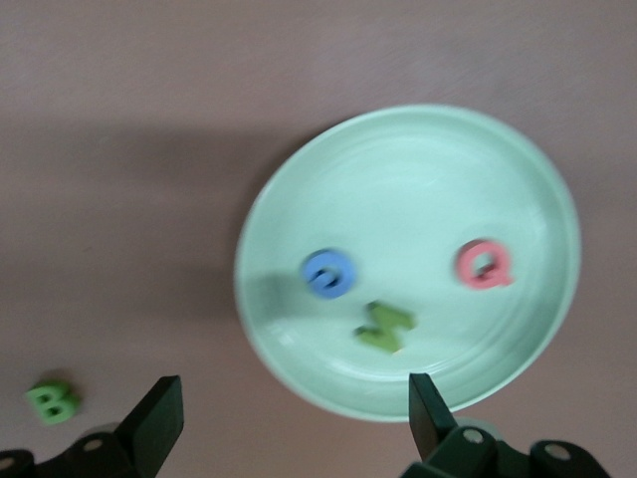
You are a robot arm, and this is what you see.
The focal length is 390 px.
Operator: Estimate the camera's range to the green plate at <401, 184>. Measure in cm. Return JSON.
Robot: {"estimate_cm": 23.0}
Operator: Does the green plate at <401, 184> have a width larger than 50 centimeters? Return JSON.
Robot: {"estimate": false}
